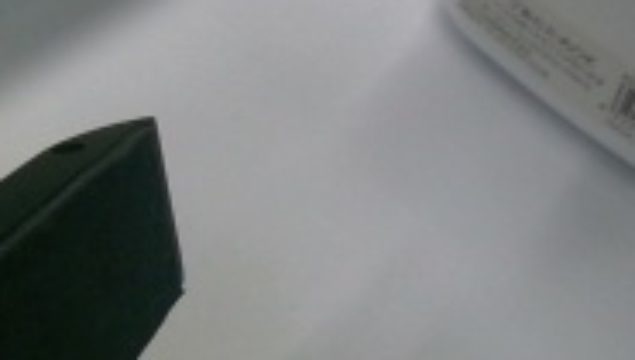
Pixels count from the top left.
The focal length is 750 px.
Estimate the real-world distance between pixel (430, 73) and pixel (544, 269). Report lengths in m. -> approximately 0.054 meters
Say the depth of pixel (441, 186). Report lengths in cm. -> approximately 15.6 centimeters
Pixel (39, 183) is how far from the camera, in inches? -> approximately 3.2 inches
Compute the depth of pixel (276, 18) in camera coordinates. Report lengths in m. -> approximately 0.183 meters
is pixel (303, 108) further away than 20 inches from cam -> no
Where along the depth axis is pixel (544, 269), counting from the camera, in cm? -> approximately 14.4 centimeters
